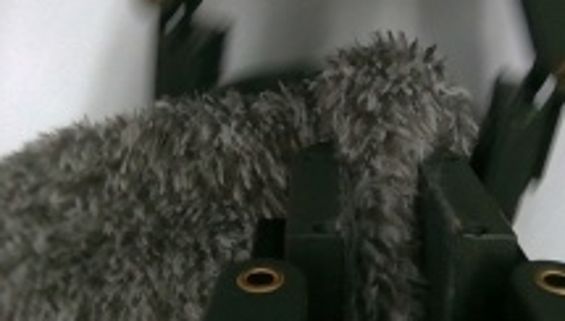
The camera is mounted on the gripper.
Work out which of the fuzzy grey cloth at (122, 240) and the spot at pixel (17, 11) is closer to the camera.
The fuzzy grey cloth at (122, 240).
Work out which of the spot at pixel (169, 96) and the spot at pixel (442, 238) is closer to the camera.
The spot at pixel (442, 238).
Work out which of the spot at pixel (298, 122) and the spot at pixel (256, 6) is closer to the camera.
The spot at pixel (298, 122).
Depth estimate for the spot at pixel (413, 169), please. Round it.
3 inches.
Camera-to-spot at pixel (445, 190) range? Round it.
3 inches.
